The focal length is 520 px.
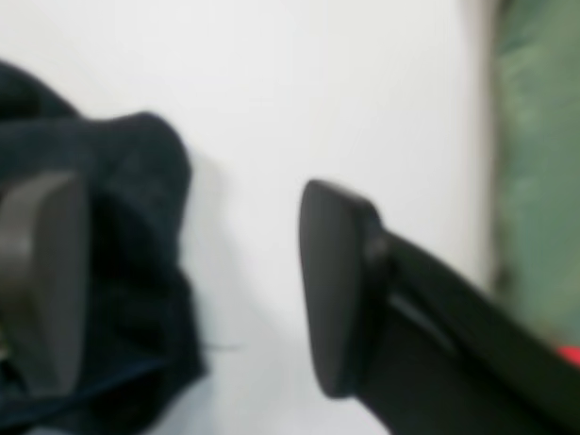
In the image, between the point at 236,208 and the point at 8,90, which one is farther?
the point at 236,208

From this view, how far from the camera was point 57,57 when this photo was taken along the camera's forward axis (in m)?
0.142

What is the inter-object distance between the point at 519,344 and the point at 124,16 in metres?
0.135

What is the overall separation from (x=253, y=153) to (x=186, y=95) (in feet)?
0.090

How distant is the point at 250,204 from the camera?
16.6 cm

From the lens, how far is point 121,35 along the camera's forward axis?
15.1 cm

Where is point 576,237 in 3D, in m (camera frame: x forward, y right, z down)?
(0.215, 0.104, 0.008)

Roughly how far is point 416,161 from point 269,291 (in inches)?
2.74

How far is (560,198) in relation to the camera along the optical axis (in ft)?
0.695

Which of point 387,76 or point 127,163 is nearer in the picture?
point 127,163

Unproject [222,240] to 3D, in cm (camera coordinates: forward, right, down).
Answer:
(16.1, -2.2, 0.7)

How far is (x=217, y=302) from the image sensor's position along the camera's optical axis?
0.160 metres

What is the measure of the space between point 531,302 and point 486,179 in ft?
0.154

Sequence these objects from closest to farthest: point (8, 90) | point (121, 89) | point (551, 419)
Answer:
point (551, 419) < point (8, 90) < point (121, 89)

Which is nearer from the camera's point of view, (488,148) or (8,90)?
(8,90)

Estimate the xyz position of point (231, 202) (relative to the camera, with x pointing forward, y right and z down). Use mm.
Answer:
(163, -19, -5)

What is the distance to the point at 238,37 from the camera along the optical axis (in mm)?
166

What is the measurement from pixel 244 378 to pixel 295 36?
111 millimetres

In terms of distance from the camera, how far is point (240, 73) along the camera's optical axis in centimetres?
16.6

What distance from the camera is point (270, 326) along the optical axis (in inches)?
6.57

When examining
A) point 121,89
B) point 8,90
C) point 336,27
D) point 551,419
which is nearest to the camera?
point 551,419

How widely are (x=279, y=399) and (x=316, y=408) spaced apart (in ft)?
0.046

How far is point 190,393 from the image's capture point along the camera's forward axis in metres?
0.155
